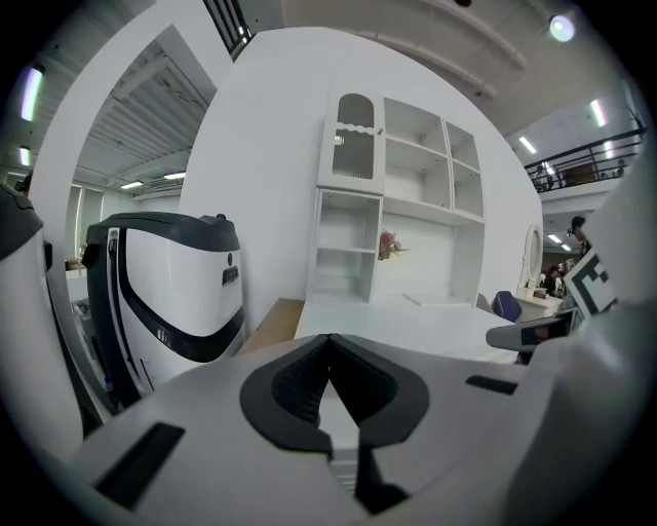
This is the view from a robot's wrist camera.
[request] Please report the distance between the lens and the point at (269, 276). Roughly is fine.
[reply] About 89 centimetres
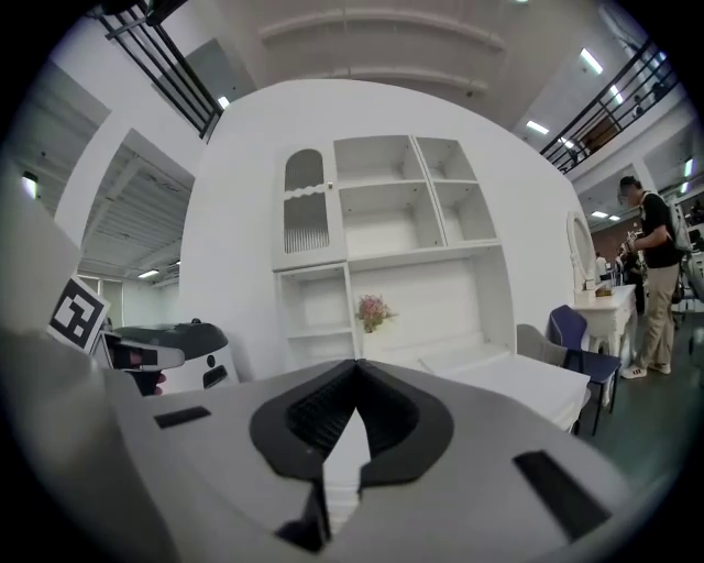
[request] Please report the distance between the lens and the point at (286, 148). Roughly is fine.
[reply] About 68 centimetres
